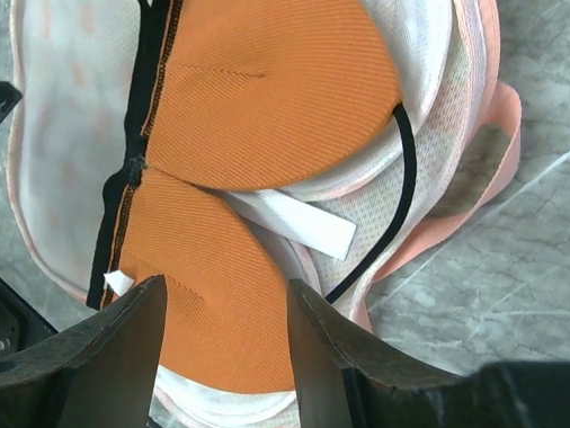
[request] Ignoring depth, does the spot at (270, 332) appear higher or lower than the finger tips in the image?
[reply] The spot at (270, 332) is lower in the image.
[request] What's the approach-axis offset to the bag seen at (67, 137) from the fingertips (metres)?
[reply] That'd be 0.211 m.
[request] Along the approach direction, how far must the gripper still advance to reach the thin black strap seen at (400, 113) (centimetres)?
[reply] Close to 7.3 cm.
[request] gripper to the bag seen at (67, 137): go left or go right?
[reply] Left, as far as I can tell.
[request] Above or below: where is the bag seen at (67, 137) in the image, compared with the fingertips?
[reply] The bag seen at (67, 137) appears above the fingertips in the image.
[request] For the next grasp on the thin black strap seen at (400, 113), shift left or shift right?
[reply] Right, as far as I can tell.
